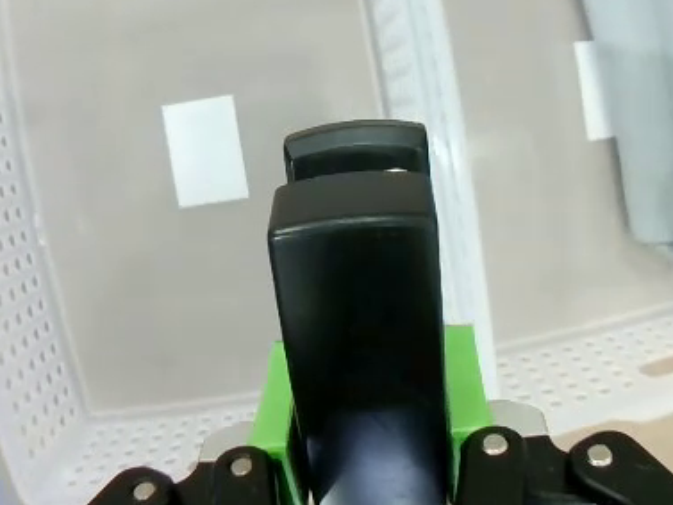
Which of the stapler at pixel 357,372 and the point at 159,168 is at the front, depth-wise?
(A) the point at 159,168 (B) the stapler at pixel 357,372
=> B
Checking: how far is the point at 525,77 from my camera right now?
(A) 0.61 m (B) 2.39 m (C) 0.30 m (D) 1.20 m
=> C
Can you tell how far the point at 138,91 is from the camera?
(A) 0.51 m (B) 0.30 m
=> B
Is distance camera to the point at 115,161 smaller than 0.2 m?
(A) No (B) Yes
=> A
Depth order question: does the point at 281,288 come after the point at 566,443 going away from the camera?
(A) Yes (B) No
=> B
If I'm looking through this camera, how far away is the point at 393,154?
(A) 0.23 m (B) 0.13 m (C) 0.41 m
=> B
